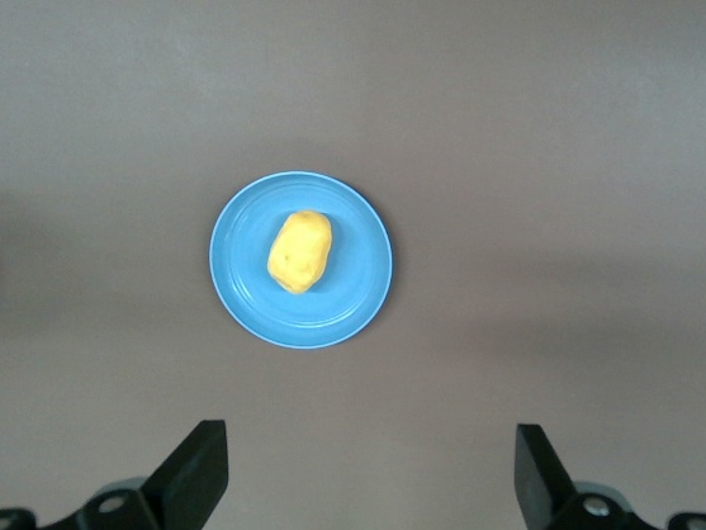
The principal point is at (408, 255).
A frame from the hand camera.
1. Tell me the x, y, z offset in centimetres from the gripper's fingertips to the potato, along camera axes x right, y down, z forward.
(-10.1, -6.2, 34.0)
